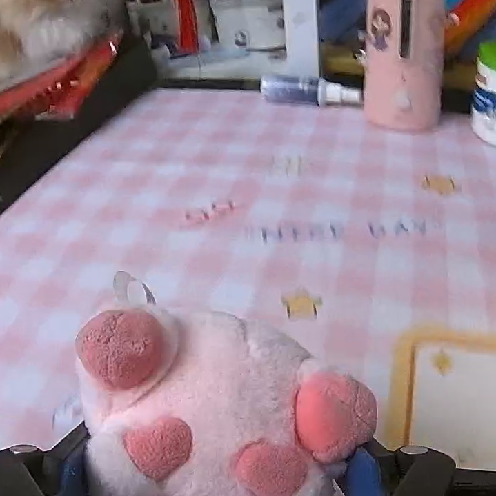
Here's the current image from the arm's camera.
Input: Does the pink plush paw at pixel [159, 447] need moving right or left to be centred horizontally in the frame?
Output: right
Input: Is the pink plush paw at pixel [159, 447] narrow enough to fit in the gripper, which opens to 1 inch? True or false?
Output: true
